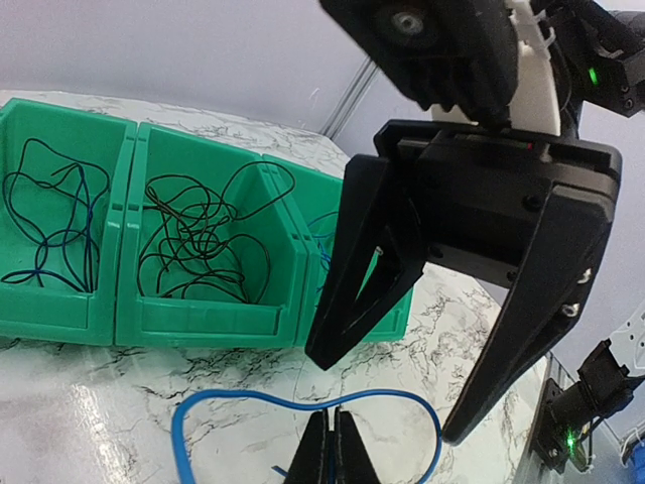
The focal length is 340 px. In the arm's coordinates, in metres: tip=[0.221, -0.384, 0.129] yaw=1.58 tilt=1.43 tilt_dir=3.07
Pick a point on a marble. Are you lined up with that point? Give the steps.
Marble: at (86, 410)
Going straight down, the gripper lands: below the image
Offset right in the image ≈ -0.089 m
Offset up in the image ≈ 0.020 m
Image right, in the arm's axes = (cos(yaw), sin(yaw)) = (cos(1.58), sin(1.58)) = (-0.009, 1.000)
Image up, in the arm's axes = (-sin(yaw), cos(yaw)) = (-1.000, -0.009)
Move = offset right × image right + offset up × image up = -0.089 × (-0.009, 1.000) + 0.020 × (-1.000, -0.009) = (-0.019, -0.089) m
Target = tip + move = (0.221, -0.384) + (-0.019, -0.089) = (0.202, -0.473) m
Distance to move = √((-0.019)² + (-0.089)²) = 0.091 m
Lined up (within 0.02 m)? 0.091 ≥ 0.02, so no
